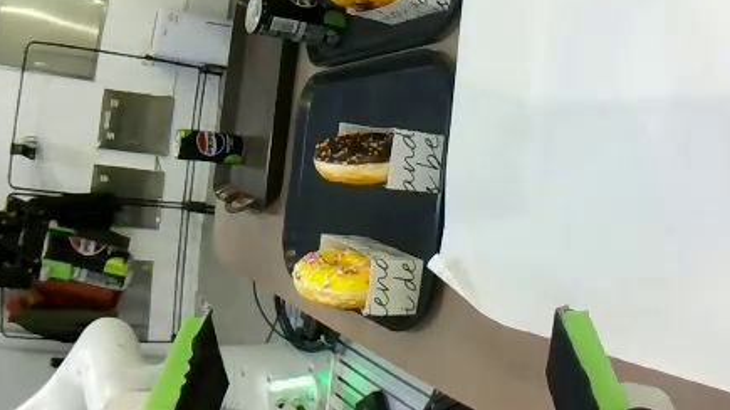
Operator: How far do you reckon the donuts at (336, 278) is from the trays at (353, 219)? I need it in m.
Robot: 0.123 meters
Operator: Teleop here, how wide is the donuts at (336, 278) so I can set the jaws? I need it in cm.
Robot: 5.4 centimeters
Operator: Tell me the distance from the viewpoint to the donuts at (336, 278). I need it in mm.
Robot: 550 millimeters
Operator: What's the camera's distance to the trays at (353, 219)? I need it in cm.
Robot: 66.5 centimeters
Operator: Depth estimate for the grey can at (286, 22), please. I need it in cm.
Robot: 68.3 centimeters
